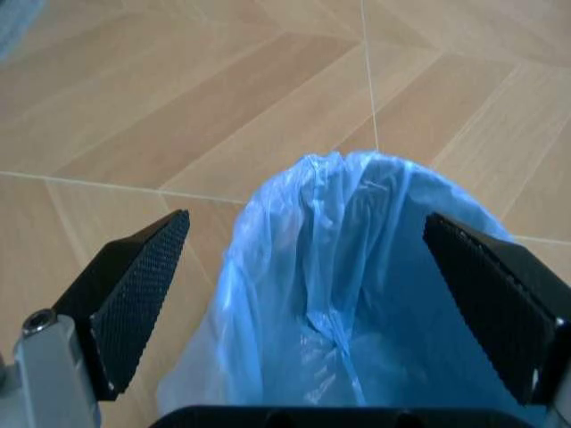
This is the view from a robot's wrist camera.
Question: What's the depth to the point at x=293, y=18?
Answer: 700 mm

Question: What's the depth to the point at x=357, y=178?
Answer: 227 mm

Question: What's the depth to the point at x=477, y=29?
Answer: 742 mm

